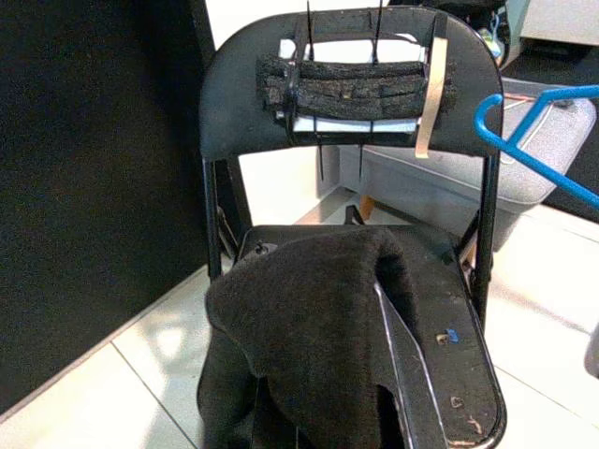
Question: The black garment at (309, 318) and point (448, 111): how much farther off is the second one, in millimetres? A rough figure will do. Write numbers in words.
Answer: Four hundred forty-five millimetres

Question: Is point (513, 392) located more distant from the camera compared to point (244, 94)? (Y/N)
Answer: Y

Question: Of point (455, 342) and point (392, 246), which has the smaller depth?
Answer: Point (392, 246)

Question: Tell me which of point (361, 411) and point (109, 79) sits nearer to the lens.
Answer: Point (361, 411)

